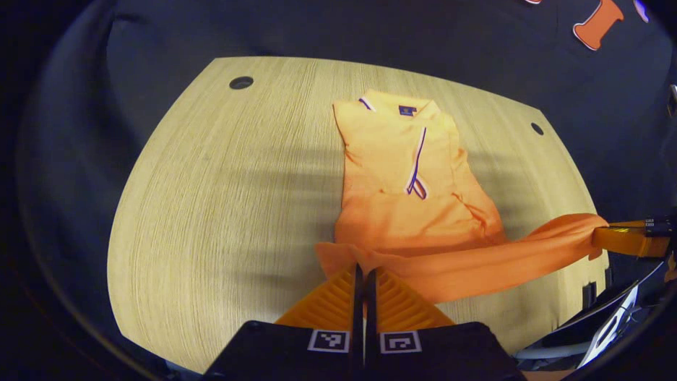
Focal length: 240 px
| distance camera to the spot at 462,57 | 448 mm |
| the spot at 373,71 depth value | 531 mm |
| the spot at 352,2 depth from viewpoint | 345 mm |
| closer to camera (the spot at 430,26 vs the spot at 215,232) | the spot at 215,232 |
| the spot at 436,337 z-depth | 64 mm |
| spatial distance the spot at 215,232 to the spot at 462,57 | 694 mm |
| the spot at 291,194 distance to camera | 322 mm |
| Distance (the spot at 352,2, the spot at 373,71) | 226 mm |
